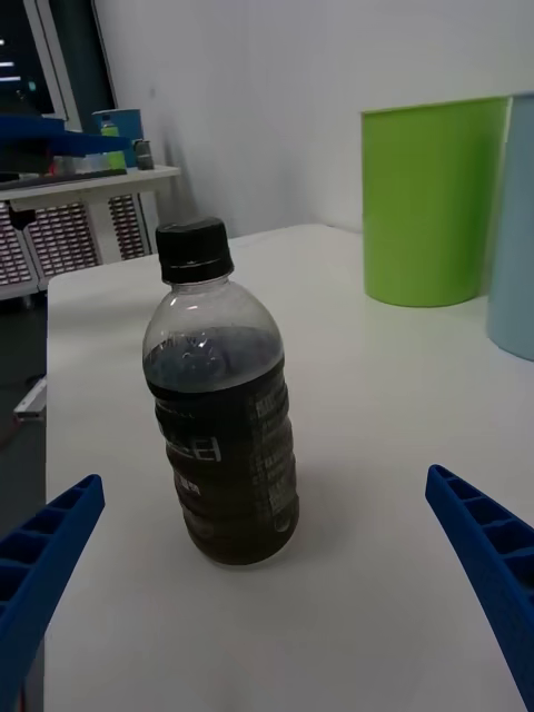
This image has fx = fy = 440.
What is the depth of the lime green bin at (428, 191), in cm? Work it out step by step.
Actual size ≈ 21.4 cm
Edges: (434, 106), (434, 305)
Apparent size = 305 − 106 = 199 px
Depth = focal length × actual size / apparent size = 440 × 21.4 / 199 = 47.3 cm
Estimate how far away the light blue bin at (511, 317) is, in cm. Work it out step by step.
Actual size ≈ 20.1 cm
Edges: (510, 124), (510, 352)
Apparent size = 352 − 124 = 228 px
Depth = focal length × actual size / apparent size = 440 × 20.1 / 228 = 38.8 cm
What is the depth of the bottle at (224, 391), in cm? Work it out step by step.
Actual size ≈ 6.1 cm
Edges: (155, 398), (285, 385)
Apparent size = √((285 − 155)² + (398 − 385)²) = 131 px
Depth = focal length × actual size / apparent size = 440 × 6.1 / 131 = 20.5 cm
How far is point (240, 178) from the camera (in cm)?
137.1
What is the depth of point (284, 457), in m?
0.225
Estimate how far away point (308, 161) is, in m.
0.992
